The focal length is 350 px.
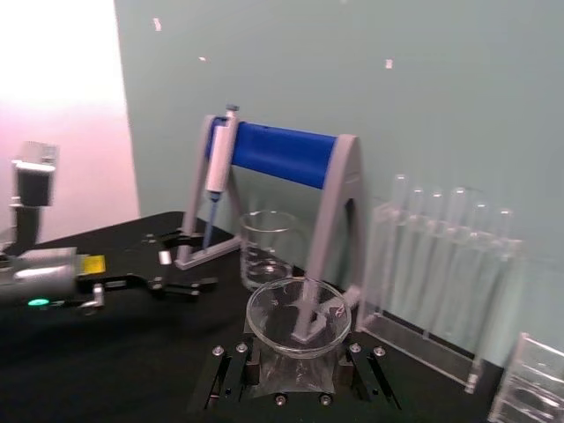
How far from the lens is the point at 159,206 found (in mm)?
1030

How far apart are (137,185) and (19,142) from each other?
12.72 inches

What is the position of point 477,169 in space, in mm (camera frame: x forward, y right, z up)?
(406, 233, 50)

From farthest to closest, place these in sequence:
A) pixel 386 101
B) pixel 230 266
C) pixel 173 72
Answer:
pixel 173 72 > pixel 230 266 > pixel 386 101

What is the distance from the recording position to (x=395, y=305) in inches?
20.74

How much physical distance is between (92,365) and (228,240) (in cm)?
38.0

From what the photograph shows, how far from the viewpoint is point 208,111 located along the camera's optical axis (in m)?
0.74

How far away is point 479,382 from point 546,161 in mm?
266

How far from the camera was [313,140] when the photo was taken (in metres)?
0.45

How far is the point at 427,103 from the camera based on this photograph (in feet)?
1.40

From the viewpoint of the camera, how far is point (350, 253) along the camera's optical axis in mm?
570

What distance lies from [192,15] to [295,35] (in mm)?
294

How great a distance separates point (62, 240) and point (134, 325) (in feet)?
1.17

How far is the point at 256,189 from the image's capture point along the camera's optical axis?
2.298ft

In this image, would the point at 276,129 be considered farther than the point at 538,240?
Yes

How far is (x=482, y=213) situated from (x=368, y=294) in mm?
187

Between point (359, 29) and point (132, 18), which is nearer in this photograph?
point (359, 29)

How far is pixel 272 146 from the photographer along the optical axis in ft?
1.64

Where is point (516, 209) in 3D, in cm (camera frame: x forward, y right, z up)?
(38.7, 26.7, 0.3)

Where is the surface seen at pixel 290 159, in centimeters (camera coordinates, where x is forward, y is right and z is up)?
(47.8, 1.4, 7.2)

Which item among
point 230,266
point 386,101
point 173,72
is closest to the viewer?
point 386,101

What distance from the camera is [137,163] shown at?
1061 millimetres
